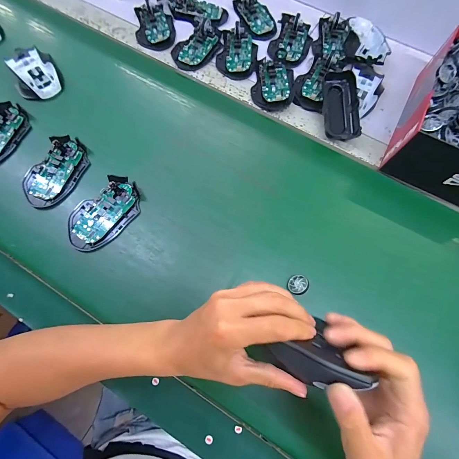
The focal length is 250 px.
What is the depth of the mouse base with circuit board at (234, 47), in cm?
46.3
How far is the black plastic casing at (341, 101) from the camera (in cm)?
41.6
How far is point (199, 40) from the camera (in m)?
0.462
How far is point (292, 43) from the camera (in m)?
0.465
